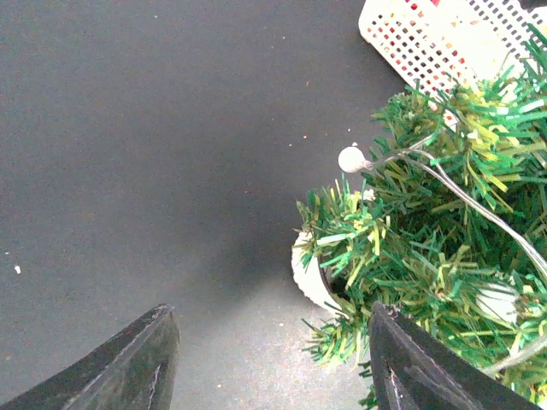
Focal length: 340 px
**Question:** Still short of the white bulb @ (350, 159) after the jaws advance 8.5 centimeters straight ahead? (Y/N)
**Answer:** Y

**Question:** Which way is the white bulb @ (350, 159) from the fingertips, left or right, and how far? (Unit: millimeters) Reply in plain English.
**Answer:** Relative to the jaws, the side-to-side position of the white bulb @ (350, 159) is 44 millimeters to the right.

